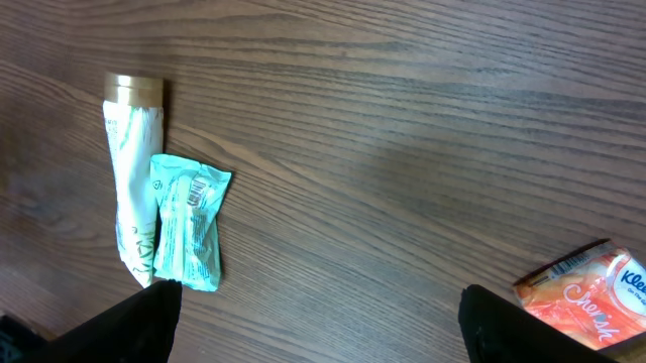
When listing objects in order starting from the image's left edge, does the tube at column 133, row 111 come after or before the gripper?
before
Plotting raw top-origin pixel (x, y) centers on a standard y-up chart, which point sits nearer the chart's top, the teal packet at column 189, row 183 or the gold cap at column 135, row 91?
the teal packet
